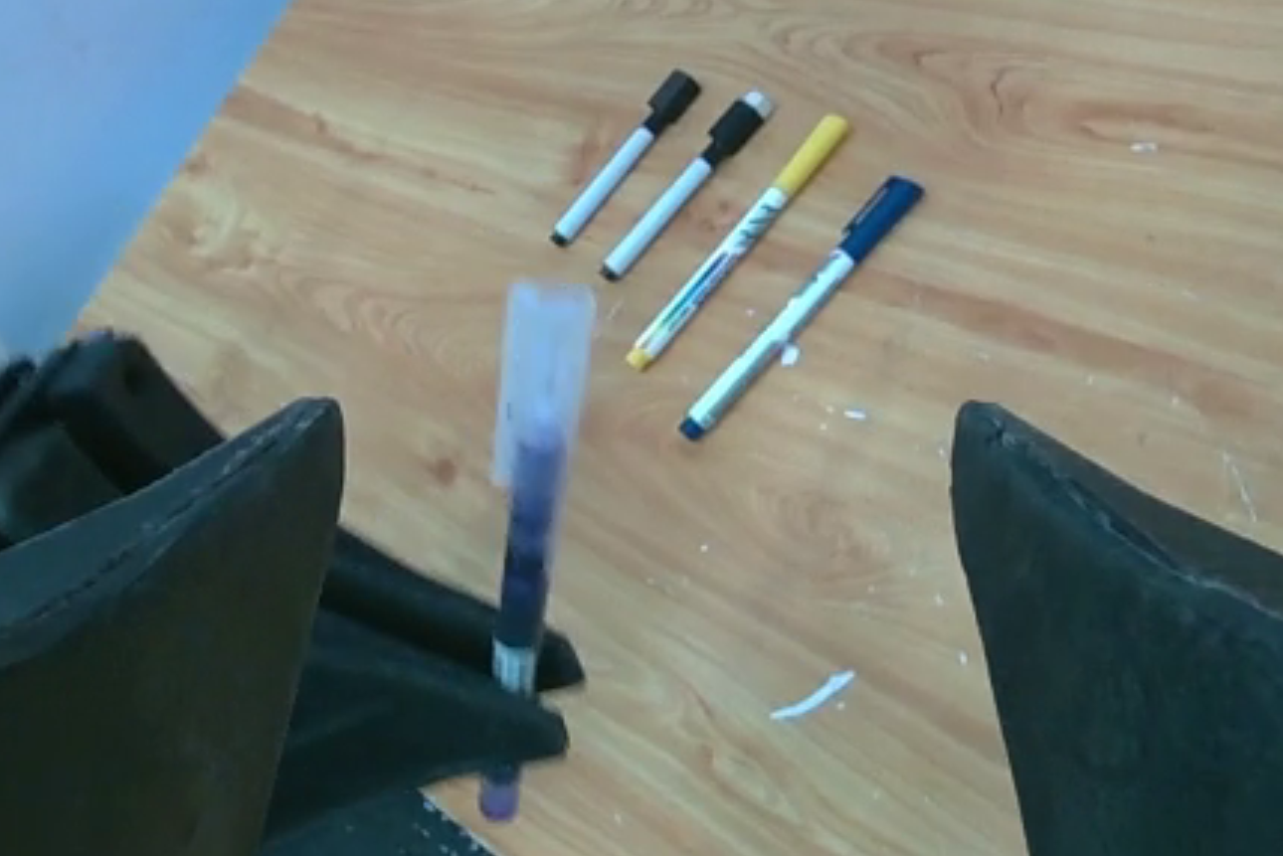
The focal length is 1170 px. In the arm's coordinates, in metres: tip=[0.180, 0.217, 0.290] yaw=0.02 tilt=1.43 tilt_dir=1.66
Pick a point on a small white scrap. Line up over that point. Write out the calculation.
Small white scrap: at (836, 684)
Where the gripper would land: (1037, 754)
Gap right in the picture ≈ -0.064 m
Gap up in the picture ≈ 0.028 m
Picture right, in the arm's axes = (cos(yaw), sin(yaw)) = (cos(0.02), sin(0.02)) = (1.000, 0.020)
Picture up, in the arm's axes = (-sin(yaw), cos(yaw)) = (-0.020, 1.000)
Move = gap right · picture right + gap up · picture up = -0.064 · (1.000, 0.020) + 0.028 · (-0.020, 1.000) = (-0.065, 0.027) m
Goal = tip + move = (0.180, 0.217) + (-0.065, 0.027) = (0.115, 0.244) m
Length of the move = √((-0.065)² + 0.027²) = 0.070 m
Lined up before the move (within 0.02 m)? 0.070 ≥ 0.02, so no
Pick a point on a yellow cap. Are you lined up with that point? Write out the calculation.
Yellow cap: at (830, 132)
Where the gripper would land: (1037, 754)
Gap right in the picture ≈ -0.044 m
Gap up in the picture ≈ 0.258 m
Picture right, in the arm's axes = (cos(yaw), sin(yaw)) = (cos(0.02), sin(0.02)) = (1.000, 0.020)
Picture up, in the arm's axes = (-sin(yaw), cos(yaw)) = (-0.020, 1.000)
Move = gap right · picture right + gap up · picture up = -0.044 · (1.000, 0.020) + 0.258 · (-0.020, 1.000) = (-0.049, 0.257) m
Goal = tip + move = (0.180, 0.217) + (-0.049, 0.257) = (0.131, 0.474) m
Length of the move = √((-0.049)² + 0.257²) = 0.262 m
Lined up (within 0.02 m)? 0.262 ≥ 0.02, so no
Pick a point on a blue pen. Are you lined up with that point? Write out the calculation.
Blue pen: at (896, 195)
Where the gripper would land: (1037, 754)
Gap right in the picture ≈ -0.019 m
Gap up in the picture ≈ 0.215 m
Picture right, in the arm's axes = (cos(yaw), sin(yaw)) = (cos(0.02), sin(0.02)) = (1.000, 0.020)
Picture up, in the arm's axes = (-sin(yaw), cos(yaw)) = (-0.020, 1.000)
Move = gap right · picture right + gap up · picture up = -0.019 · (1.000, 0.020) + 0.215 · (-0.020, 1.000) = (-0.023, 0.215) m
Goal = tip + move = (0.180, 0.217) + (-0.023, 0.215) = (0.157, 0.432) m
Length of the move = √((-0.023)² + 0.215²) = 0.216 m
Lined up (within 0.02 m)? 0.216 ≥ 0.02, so no
